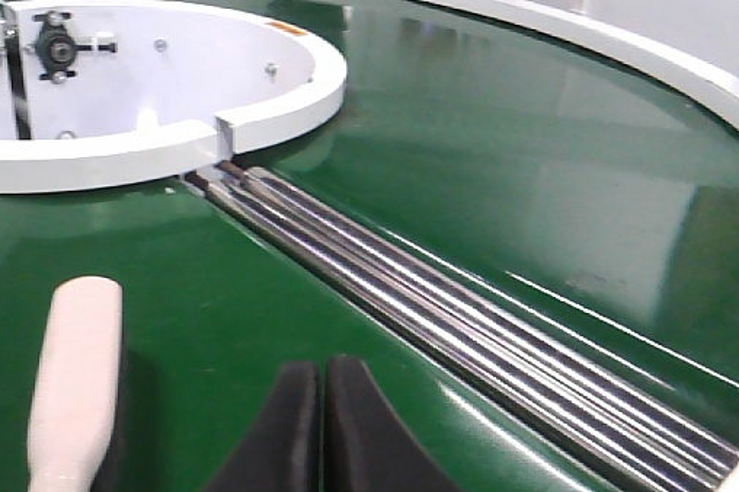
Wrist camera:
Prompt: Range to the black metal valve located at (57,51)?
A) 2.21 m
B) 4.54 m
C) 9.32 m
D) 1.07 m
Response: D

